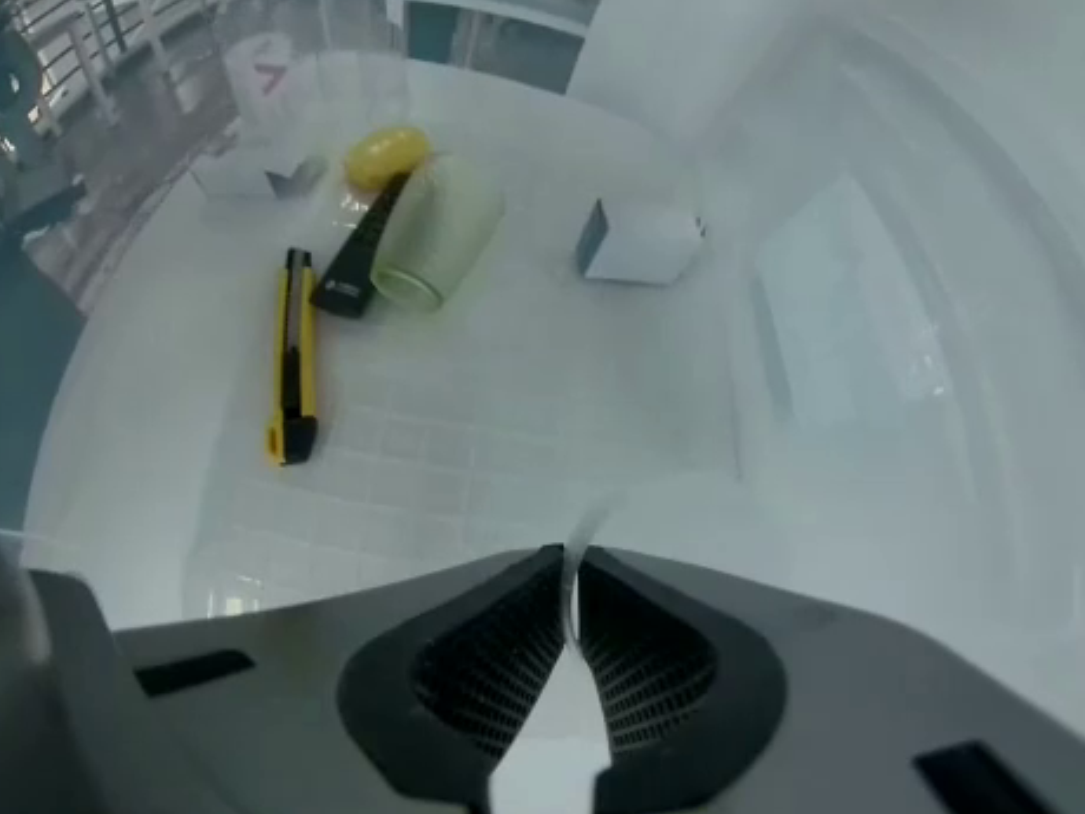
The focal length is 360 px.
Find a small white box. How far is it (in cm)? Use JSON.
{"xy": [638, 239], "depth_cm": 28.6}
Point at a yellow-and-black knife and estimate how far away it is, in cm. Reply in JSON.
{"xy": [293, 359], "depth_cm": 20.5}
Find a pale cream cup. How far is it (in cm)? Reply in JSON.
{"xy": [437, 230], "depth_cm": 23.1}
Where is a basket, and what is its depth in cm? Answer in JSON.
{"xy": [494, 451], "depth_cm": 24.2}
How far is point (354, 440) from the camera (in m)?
0.21
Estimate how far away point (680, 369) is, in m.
0.32
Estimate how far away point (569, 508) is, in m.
0.24
